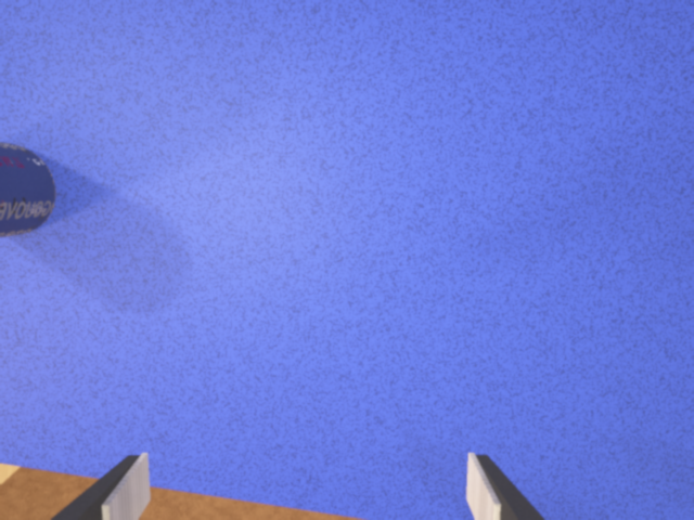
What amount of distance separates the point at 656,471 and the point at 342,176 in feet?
0.964

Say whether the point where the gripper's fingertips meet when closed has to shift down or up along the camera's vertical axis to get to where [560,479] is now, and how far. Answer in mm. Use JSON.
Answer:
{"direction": "down", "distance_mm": 79}

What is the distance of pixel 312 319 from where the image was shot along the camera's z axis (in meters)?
0.299

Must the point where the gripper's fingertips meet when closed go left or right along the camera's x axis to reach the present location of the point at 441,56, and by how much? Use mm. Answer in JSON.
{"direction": "right", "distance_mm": 68}

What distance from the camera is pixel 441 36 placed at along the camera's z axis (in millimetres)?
277

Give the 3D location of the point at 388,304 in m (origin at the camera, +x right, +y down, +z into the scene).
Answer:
(0.026, 0.028, 0.300)

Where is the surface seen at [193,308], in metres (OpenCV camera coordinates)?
(-0.095, 0.030, 0.295)

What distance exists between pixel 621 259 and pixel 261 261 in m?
0.228

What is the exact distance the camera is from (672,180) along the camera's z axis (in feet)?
0.971

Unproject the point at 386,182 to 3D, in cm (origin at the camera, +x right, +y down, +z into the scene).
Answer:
(2.4, -4.7, 28.9)

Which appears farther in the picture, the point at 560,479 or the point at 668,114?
the point at 560,479

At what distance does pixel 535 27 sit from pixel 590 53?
37 mm

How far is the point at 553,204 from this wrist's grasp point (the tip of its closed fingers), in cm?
22.5

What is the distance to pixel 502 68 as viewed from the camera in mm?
282

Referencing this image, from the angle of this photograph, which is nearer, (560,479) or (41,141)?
(41,141)

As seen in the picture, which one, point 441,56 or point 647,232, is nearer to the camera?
point 441,56

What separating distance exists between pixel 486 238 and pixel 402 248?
5.3cm

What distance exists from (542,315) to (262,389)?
186 mm

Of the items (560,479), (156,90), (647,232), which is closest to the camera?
(156,90)

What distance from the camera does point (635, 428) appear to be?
32.0 cm

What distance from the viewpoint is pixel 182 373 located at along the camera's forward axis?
301mm

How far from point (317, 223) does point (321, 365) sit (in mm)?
91

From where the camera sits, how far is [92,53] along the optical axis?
10.65 inches

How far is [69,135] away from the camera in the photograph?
0.908 feet

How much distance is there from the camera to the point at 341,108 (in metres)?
0.281

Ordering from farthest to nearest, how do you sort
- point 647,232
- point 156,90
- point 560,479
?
point 560,479 → point 647,232 → point 156,90

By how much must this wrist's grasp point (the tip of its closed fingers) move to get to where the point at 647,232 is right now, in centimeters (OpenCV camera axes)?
(20.3, -8.8, 14.5)
